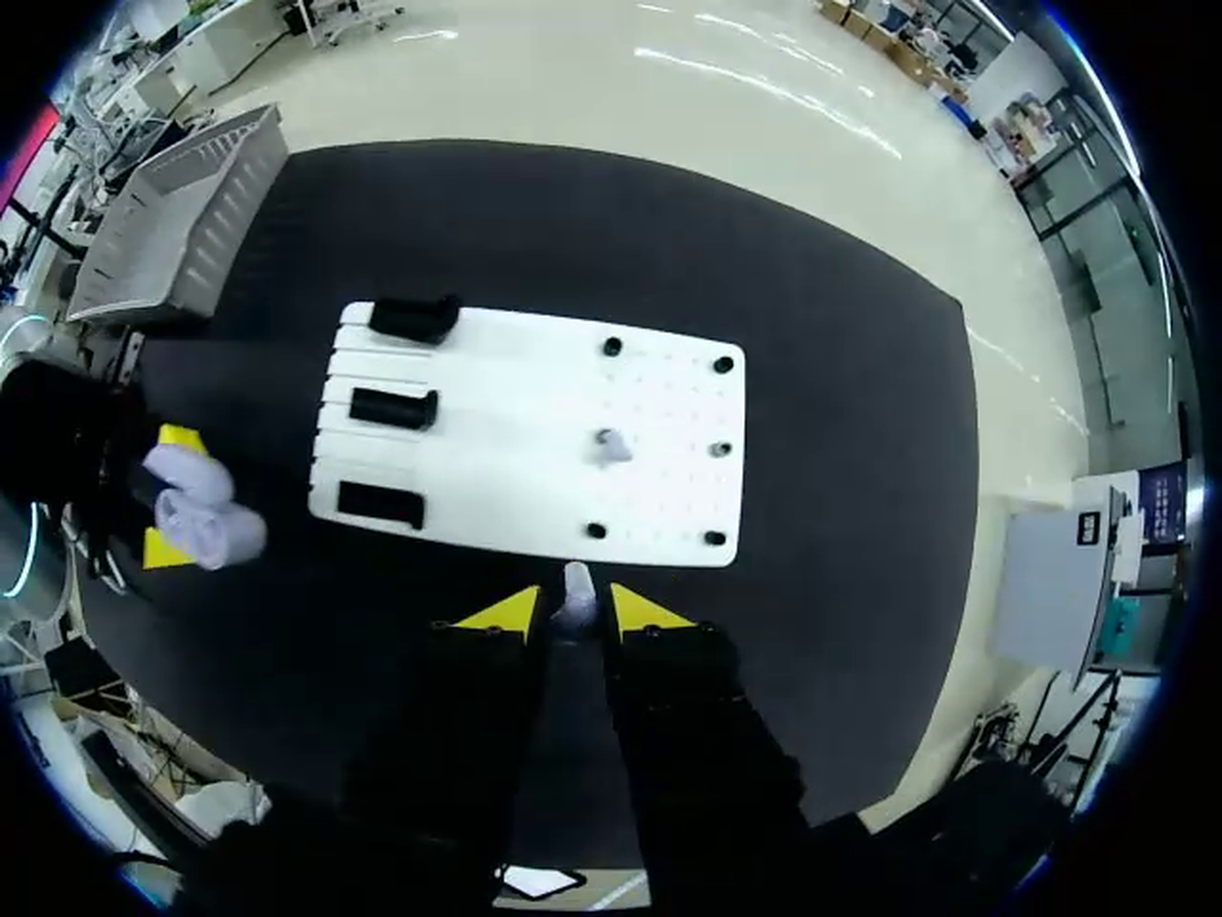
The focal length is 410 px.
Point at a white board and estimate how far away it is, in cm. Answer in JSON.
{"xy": [506, 472], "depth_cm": 25.0}
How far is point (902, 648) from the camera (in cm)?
27.7
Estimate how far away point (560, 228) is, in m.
0.282
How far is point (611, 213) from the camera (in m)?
0.289
